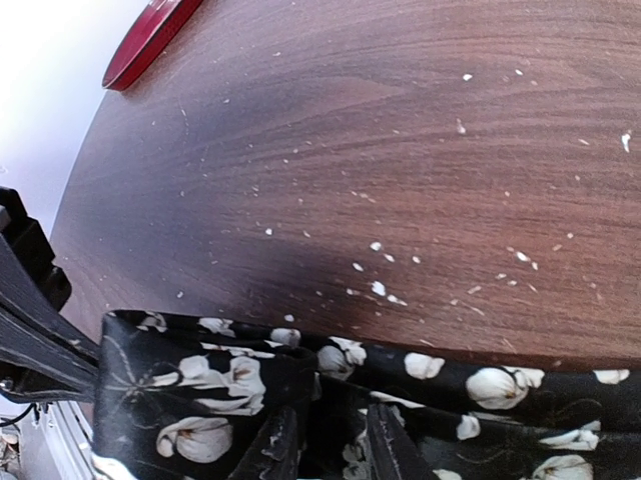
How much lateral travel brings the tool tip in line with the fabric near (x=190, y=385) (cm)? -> Left: 3.3 centimeters.
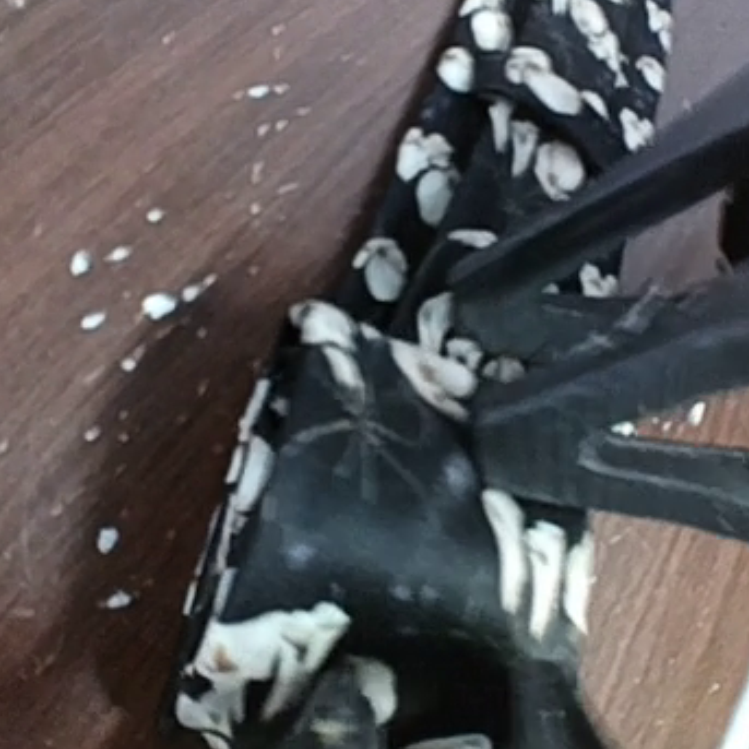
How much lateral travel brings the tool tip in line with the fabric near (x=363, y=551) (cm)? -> Left: 1.0 centimeters.
